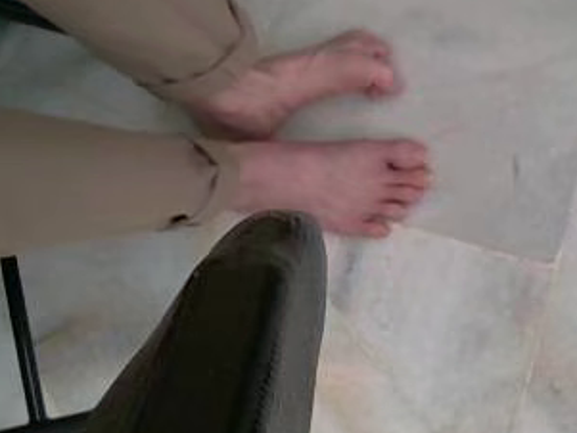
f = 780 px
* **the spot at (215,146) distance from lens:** 26.9 inches
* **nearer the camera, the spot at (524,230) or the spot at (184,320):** the spot at (184,320)
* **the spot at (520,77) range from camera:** 27.1 inches
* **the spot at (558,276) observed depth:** 25.9 inches
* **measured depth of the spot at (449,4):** 28.6 inches
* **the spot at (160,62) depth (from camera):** 24.6 inches
